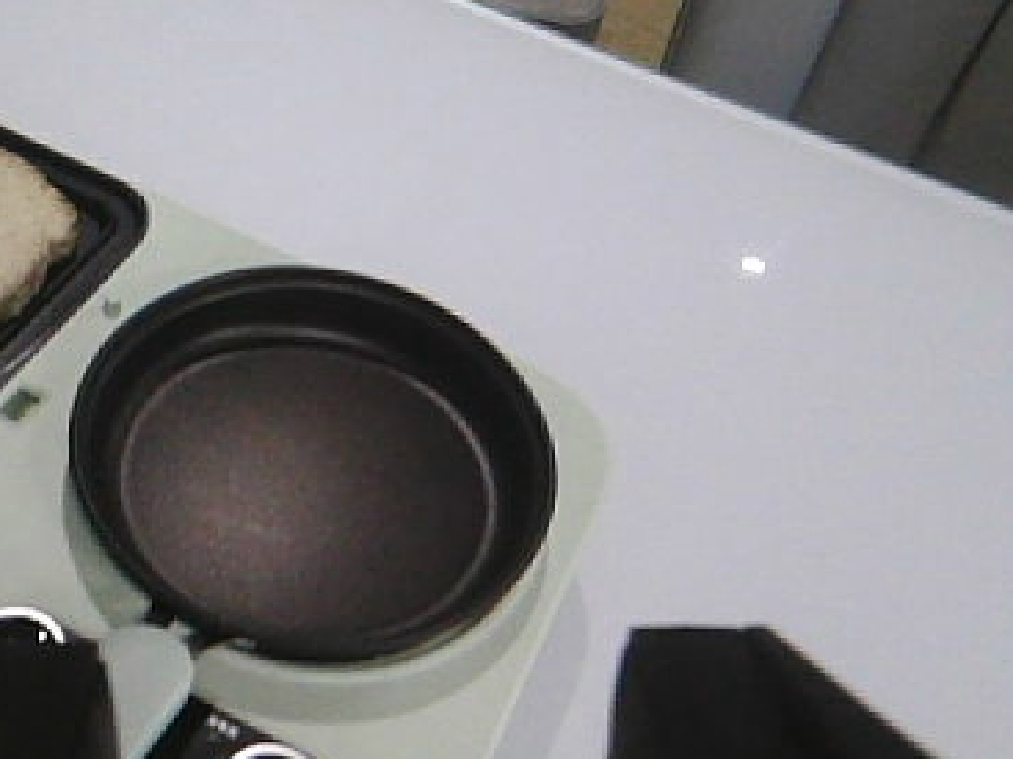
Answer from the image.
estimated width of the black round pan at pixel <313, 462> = 16 centimetres.
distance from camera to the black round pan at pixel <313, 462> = 48 centimetres.
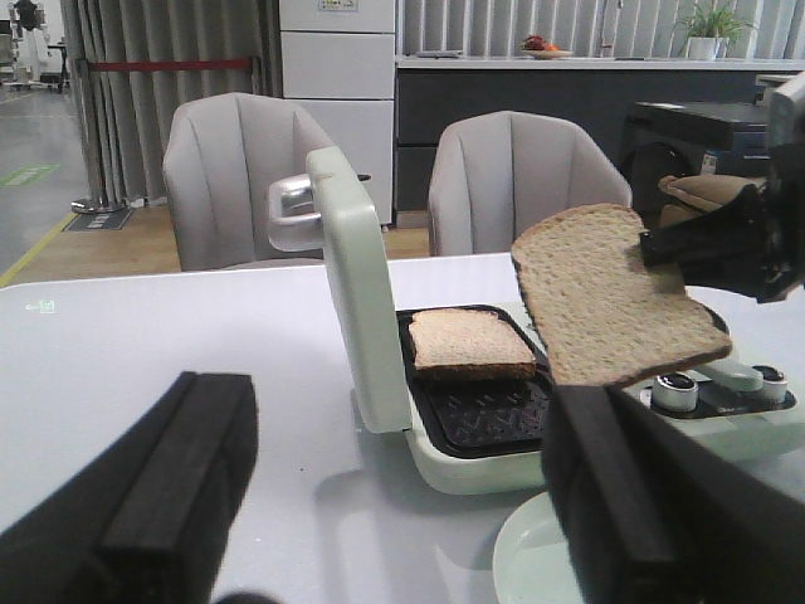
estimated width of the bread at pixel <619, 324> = 10 centimetres.
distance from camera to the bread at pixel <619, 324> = 39 centimetres.
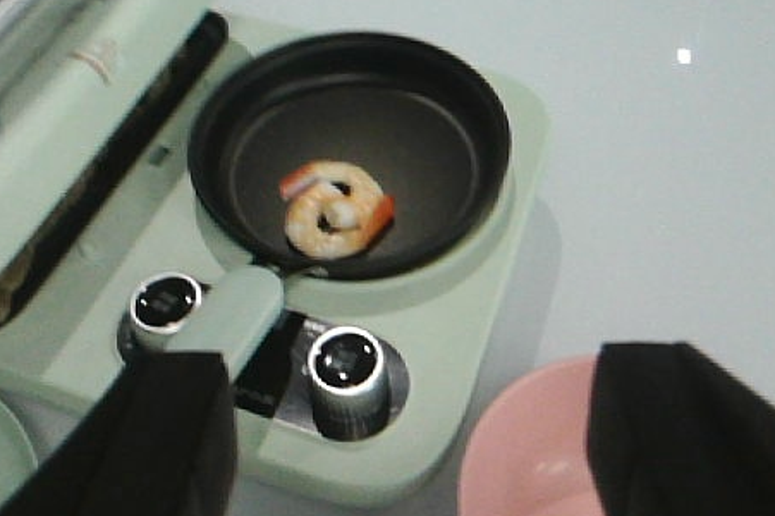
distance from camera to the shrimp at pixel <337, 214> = 41 centimetres.
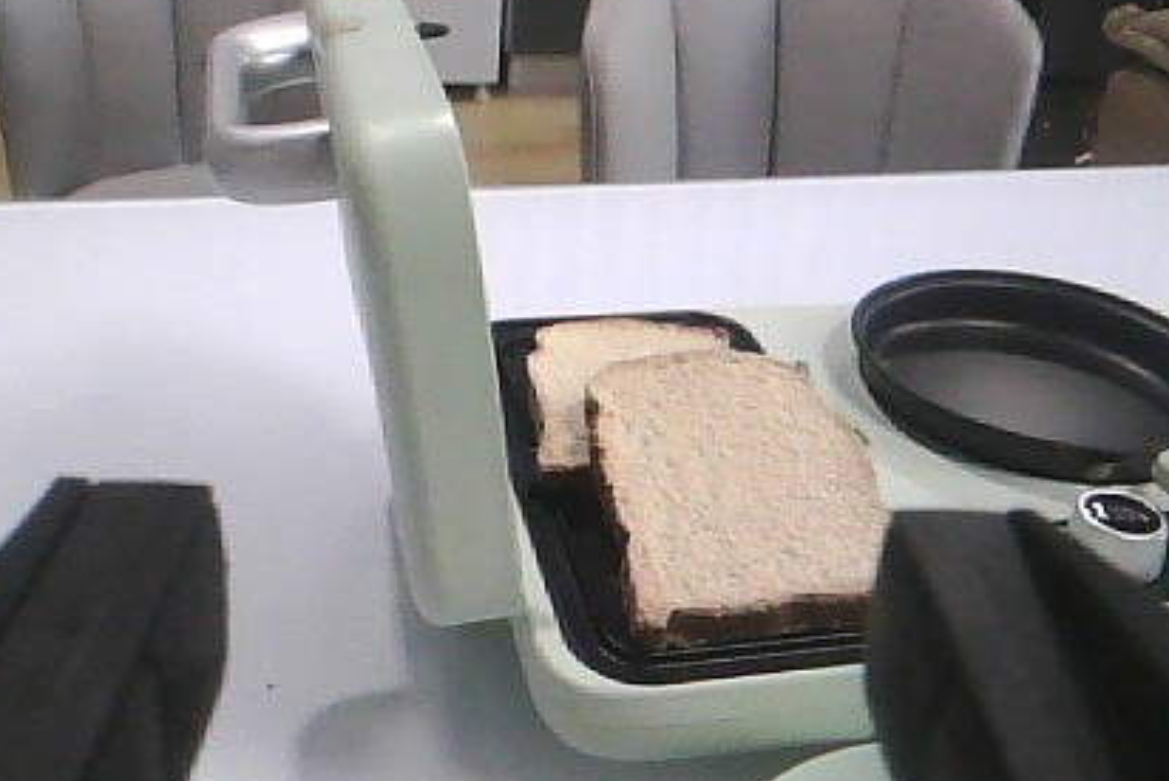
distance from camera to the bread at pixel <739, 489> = 49 centimetres.
